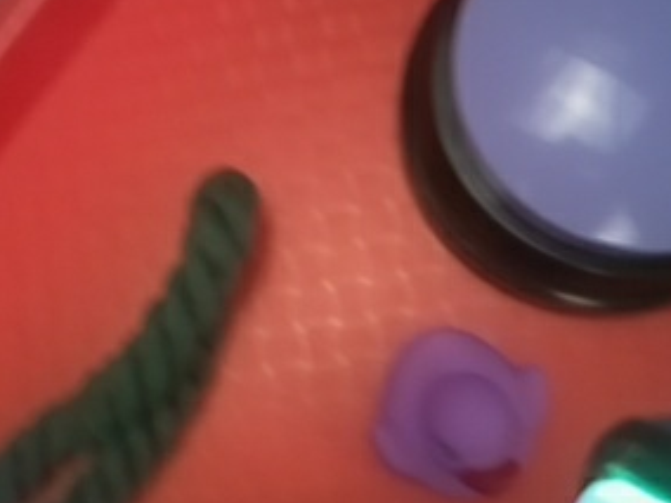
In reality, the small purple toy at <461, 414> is 0.03 meters wide.
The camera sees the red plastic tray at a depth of 0.18 meters.
